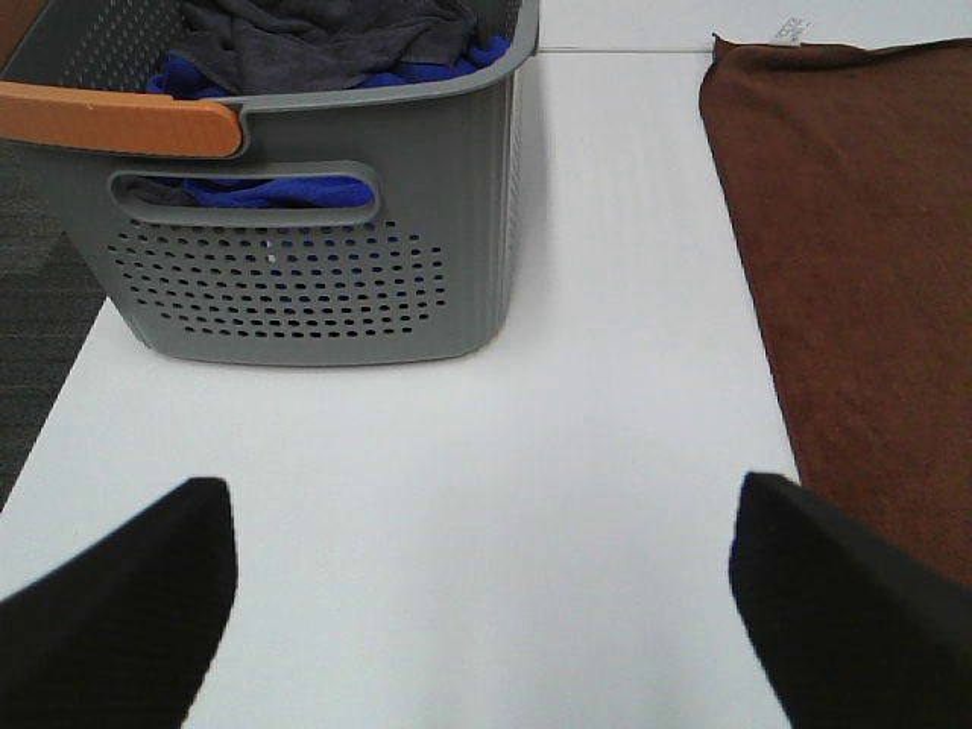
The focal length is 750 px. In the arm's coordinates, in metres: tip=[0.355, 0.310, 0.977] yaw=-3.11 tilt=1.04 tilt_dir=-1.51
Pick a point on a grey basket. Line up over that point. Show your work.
Grey basket: pixel (400, 280)
Going straight down, the gripper lands: below the picture
Offset right in the picture ≈ -0.046 m
Offset up in the picture ≈ 0.212 m
Picture right, in the arm's axes = (cos(yaw), sin(yaw)) = (cos(-3.11), sin(-3.11)) = (-1.000, -0.032)
Picture up, in the arm's axes = (-sin(yaw), cos(yaw)) = (0.032, -1.000)
Move = offset right · picture right + offset up · picture up = -0.046 · (-1.000, -0.032) + 0.212 · (0.032, -1.000) = (0.053, -0.211) m
Target = tip + move = (0.355, 0.310) + (0.053, -0.211) = (0.408, 0.099) m
Distance to move = √(0.053² + (-0.211)²) = 0.218 m
Lined up already (within 0.02 m)? 0.218 ≥ 0.02, so no
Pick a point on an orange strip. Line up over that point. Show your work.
Orange strip: pixel (46, 114)
Going straight down, the gripper lands: below the picture
Offset right in the picture ≈ -0.176 m
Offset up in the picture ≈ 0.207 m
Picture right, in the arm's axes = (cos(yaw), sin(yaw)) = (cos(-3.11), sin(-3.11)) = (-1.000, -0.032)
Picture up, in the arm's axes = (-sin(yaw), cos(yaw)) = (0.032, -1.000)
Move = offset right · picture right + offset up · picture up = -0.176 · (-1.000, -0.032) + 0.207 · (0.032, -1.000) = (0.183, -0.201) m
Target = tip + move = (0.355, 0.310) + (0.183, -0.201) = (0.538, 0.109) m
Distance to move = √(0.183² + (-0.201)²) = 0.272 m
Lined up already (within 0.02 m)? 0.272 ≥ 0.02, so no
